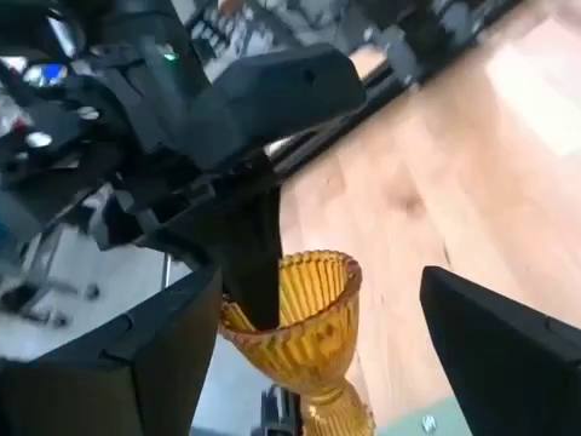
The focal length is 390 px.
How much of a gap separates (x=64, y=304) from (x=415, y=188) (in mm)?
4074

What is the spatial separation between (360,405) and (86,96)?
0.660 feet

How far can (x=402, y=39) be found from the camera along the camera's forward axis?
0.57 m

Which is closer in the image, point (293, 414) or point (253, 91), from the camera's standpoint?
point (253, 91)

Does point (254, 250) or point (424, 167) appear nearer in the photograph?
point (254, 250)

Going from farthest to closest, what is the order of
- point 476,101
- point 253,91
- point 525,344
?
1. point 476,101
2. point 253,91
3. point 525,344

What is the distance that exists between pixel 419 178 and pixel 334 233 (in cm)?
14.1

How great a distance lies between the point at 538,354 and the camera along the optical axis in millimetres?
64

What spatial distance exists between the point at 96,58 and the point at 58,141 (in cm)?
4.7

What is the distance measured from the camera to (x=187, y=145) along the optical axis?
141 mm

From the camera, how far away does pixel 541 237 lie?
1.227 feet

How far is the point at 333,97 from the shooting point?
13.3cm

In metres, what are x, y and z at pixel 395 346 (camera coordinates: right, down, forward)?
(0.114, 0.140, 0.427)

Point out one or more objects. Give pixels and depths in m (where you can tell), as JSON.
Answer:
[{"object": "cup", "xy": [318, 345], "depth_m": 0.171}, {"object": "amber holder", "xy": [297, 317]}]

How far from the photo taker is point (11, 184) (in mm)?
134

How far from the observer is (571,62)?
0.43m

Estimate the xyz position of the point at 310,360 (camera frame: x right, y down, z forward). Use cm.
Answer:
(0.9, 6.2, 17.3)

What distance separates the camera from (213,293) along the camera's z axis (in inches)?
3.84
